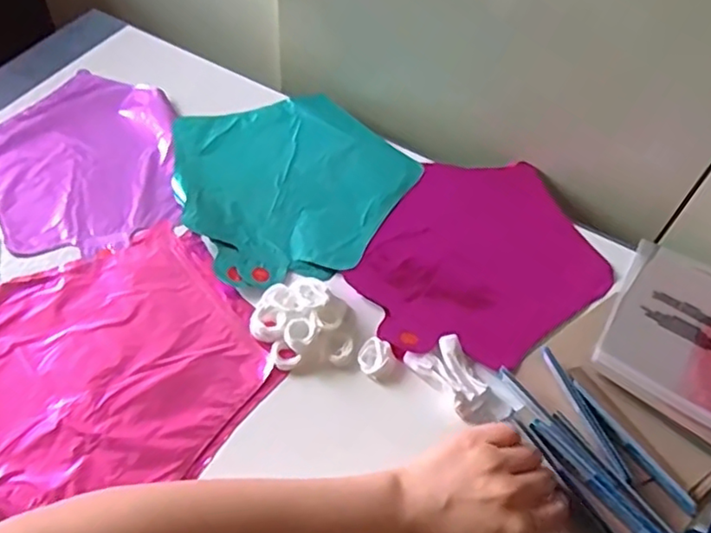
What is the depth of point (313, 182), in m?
0.599
